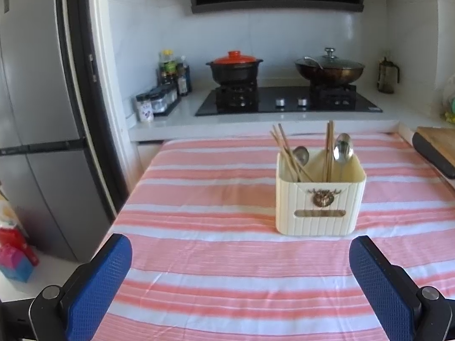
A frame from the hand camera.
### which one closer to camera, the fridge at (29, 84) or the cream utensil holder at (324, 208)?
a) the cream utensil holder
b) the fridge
a

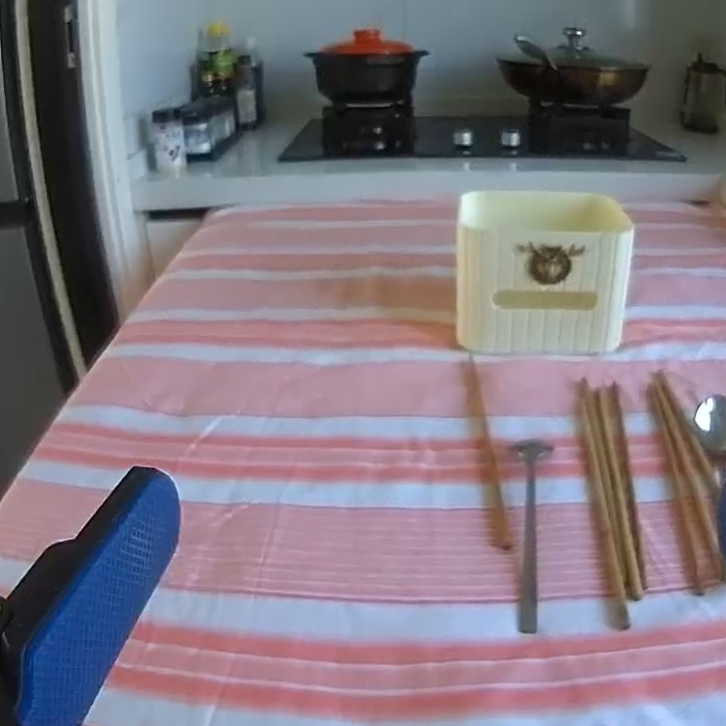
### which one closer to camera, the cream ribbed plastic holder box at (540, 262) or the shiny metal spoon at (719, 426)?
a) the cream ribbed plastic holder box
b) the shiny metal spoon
b

